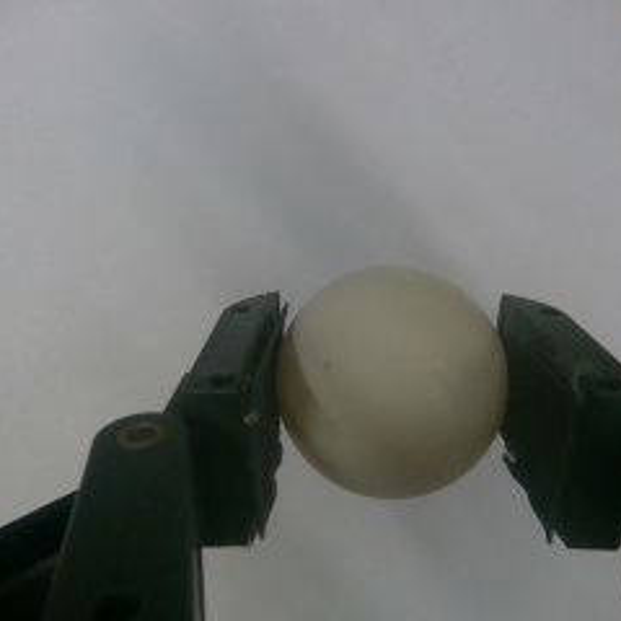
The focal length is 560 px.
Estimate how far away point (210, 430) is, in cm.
7.3
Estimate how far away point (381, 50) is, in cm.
26.1
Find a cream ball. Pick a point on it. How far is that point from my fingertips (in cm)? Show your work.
Where the fingertips would meet: at (377, 342), depth ~ 11.2 cm
Cream ball: at (389, 381), depth ~ 7.8 cm
Ahead = object depth - fingertip depth = 7.8 - 11.2 = -3.4 cm
Right of the fingertips ~ -0.1 cm
Down from the fingertips ~ 0.3 cm
Total distance = sqrt(ahead**2 + right**2 + down**2) = sqrt((-3.4)**2 + (-0.1)**2 + 0.3**2) = 3.4 cm
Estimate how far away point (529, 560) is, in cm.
22.6
